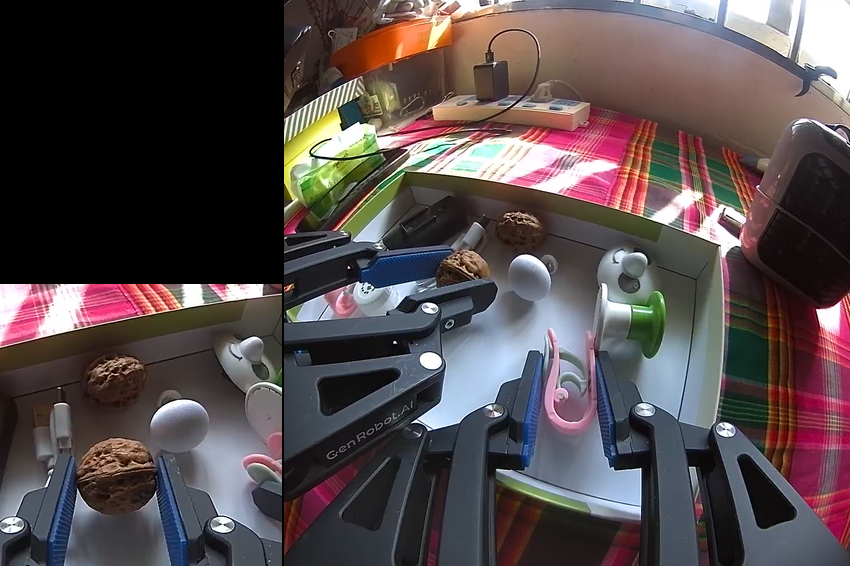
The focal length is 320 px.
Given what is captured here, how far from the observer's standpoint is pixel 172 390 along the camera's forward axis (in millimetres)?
160

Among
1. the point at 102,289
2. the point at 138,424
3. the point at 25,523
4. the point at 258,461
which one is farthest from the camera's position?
the point at 102,289

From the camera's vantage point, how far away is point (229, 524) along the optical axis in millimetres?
82

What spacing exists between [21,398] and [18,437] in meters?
0.022

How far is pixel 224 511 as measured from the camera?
0.438 feet

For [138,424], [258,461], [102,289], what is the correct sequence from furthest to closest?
[102,289] > [138,424] > [258,461]

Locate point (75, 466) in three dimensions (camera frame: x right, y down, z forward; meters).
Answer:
(-0.024, 0.016, 0.117)

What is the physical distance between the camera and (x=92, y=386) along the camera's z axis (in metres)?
0.135

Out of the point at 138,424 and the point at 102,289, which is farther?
the point at 102,289

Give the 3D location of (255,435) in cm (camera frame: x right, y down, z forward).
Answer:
(5.8, 0.7, 15.4)

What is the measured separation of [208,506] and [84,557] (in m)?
0.057

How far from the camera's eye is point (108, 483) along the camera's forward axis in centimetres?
10.9

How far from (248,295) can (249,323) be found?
0.217ft

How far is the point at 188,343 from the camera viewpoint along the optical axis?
0.169 m

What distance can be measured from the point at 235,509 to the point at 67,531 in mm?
75

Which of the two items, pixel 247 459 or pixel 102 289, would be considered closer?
pixel 247 459

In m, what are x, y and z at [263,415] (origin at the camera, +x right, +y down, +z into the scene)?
(0.057, -0.003, 0.142)

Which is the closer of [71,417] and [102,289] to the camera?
[71,417]

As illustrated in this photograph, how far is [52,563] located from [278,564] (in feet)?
0.187

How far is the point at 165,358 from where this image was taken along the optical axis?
171mm

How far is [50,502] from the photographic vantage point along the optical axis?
0.296 ft

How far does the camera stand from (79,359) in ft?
0.482
